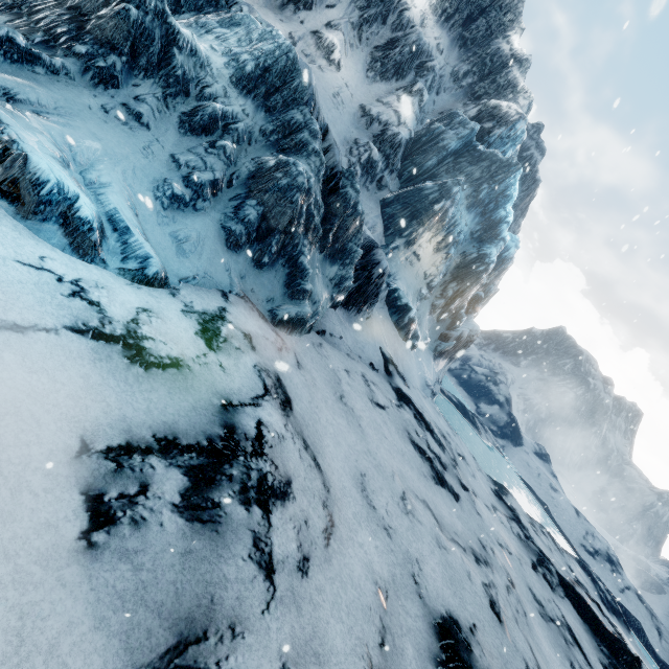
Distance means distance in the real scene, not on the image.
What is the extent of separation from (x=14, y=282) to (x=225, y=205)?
502cm

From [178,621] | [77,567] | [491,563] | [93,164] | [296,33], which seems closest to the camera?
[77,567]

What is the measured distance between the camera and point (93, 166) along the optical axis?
5633 mm

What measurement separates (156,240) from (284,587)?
5981 mm

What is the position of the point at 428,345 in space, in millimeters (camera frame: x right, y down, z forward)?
(6787, 796, 24266)

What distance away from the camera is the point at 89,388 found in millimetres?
3830

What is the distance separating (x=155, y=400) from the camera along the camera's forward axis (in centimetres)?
432

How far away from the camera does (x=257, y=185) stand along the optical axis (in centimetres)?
857

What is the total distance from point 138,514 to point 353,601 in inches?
127

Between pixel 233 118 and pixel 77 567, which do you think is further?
pixel 233 118

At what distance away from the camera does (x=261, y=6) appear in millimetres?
17578

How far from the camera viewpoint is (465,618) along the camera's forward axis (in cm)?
648

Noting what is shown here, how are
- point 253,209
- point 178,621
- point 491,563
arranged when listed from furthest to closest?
point 491,563 > point 253,209 > point 178,621

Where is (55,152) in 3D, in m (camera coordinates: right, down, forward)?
(-4.13, -2.71, 4.96)

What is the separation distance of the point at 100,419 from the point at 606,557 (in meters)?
51.7

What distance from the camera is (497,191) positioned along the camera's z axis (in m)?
23.5

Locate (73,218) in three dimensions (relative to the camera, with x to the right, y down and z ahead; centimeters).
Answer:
(-371, -164, 476)

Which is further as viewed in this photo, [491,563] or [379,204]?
[379,204]

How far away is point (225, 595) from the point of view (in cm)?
330

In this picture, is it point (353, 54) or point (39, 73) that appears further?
point (353, 54)

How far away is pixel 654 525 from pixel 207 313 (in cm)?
11258

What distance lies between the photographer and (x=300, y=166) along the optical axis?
29.1 feet

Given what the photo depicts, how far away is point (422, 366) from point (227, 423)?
60.0ft
